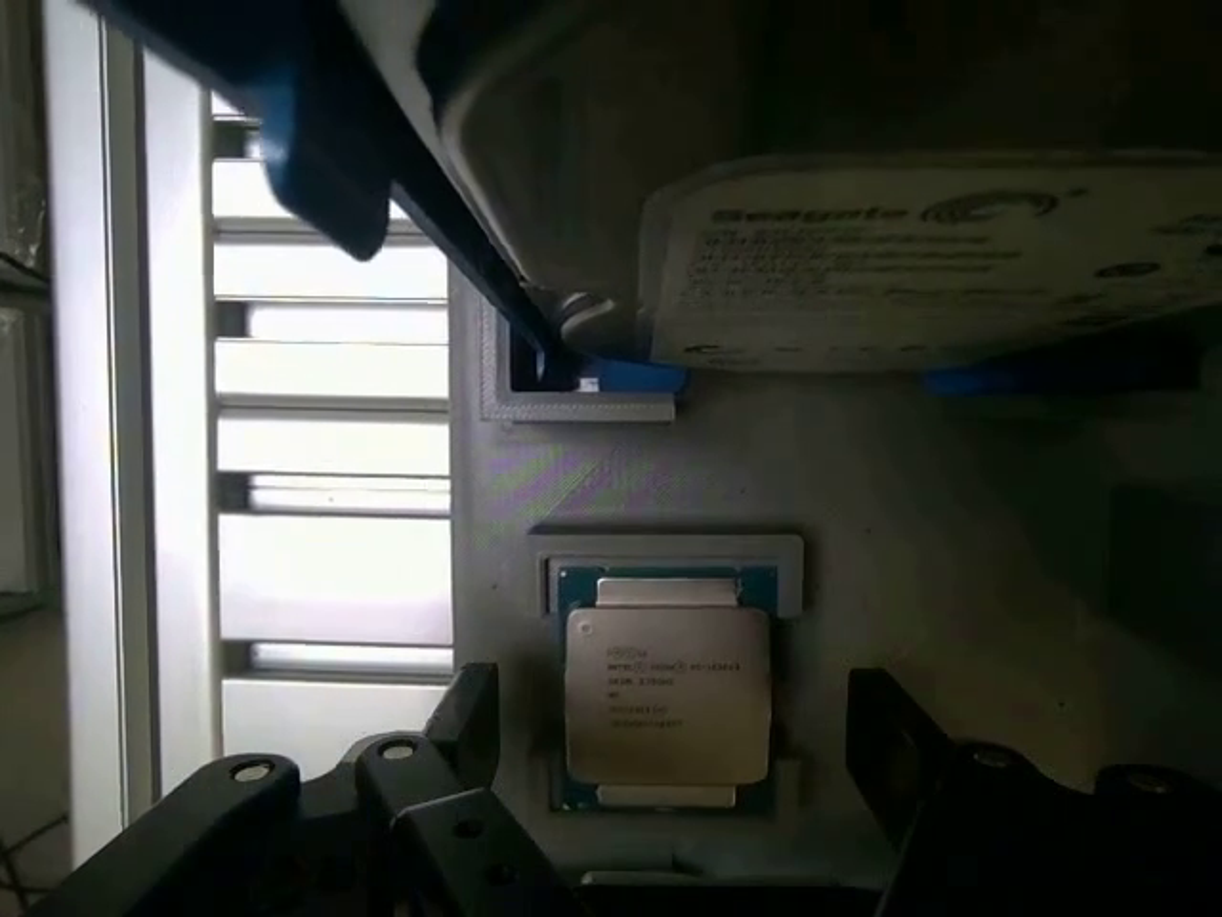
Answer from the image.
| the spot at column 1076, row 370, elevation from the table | 2.9 centimetres |
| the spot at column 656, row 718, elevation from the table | 1.7 centimetres |
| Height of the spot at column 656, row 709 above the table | 1.6 centimetres |
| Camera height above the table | 16.7 centimetres |
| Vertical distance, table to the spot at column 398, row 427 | 0.0 centimetres |
